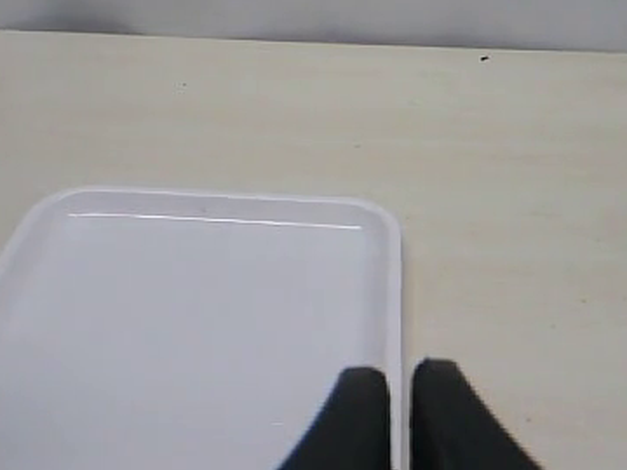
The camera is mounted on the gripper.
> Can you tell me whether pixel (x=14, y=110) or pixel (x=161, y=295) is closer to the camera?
pixel (x=161, y=295)
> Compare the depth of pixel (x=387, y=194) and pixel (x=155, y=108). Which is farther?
pixel (x=155, y=108)
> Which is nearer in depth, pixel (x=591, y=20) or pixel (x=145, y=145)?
pixel (x=145, y=145)
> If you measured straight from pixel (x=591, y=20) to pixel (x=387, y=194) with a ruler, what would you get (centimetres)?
26.3 centimeters
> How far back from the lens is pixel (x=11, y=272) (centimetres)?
43.3 centimeters
